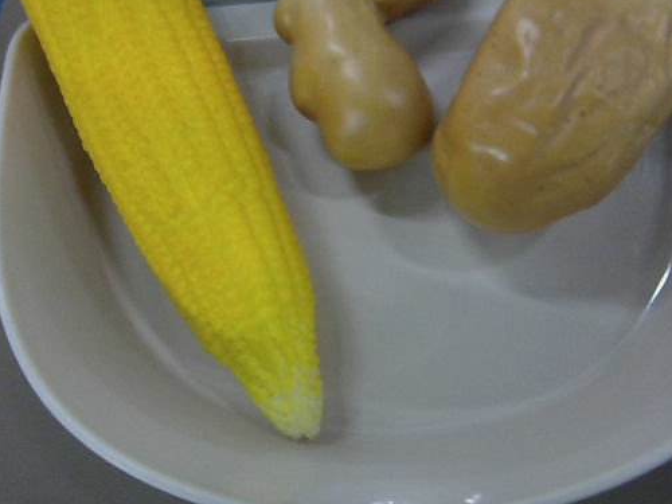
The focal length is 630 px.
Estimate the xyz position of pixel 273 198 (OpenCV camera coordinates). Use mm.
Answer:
(-19, -17, 194)

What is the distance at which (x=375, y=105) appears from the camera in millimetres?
185

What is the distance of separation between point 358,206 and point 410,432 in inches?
3.05

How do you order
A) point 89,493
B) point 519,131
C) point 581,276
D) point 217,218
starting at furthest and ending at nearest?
1. point 89,493
2. point 581,276
3. point 217,218
4. point 519,131

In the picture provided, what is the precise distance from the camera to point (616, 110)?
15.4 cm

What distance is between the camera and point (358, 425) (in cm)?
20.5

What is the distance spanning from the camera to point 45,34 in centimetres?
19.3

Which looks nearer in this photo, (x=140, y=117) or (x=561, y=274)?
(x=140, y=117)

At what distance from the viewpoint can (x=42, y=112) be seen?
0.207 metres

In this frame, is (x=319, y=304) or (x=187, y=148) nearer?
(x=187, y=148)

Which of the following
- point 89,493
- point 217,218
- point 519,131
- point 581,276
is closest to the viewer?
point 519,131

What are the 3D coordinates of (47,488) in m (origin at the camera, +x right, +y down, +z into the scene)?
(-0.106, 0.087, 0.228)

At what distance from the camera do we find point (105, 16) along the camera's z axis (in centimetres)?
18.7

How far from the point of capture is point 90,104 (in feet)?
0.622

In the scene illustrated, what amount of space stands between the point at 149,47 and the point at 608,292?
0.535 ft

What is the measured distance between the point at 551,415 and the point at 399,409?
48 mm

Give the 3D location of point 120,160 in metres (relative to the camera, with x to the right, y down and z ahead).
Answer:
(-0.065, -0.027, 0.189)

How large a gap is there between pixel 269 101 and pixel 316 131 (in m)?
0.020

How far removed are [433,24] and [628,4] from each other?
7.3 cm

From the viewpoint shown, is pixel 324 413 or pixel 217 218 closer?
pixel 217 218

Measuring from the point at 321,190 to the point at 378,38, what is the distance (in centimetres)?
5.3

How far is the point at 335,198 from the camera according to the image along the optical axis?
0.706 ft

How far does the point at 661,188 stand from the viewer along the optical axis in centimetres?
20.5
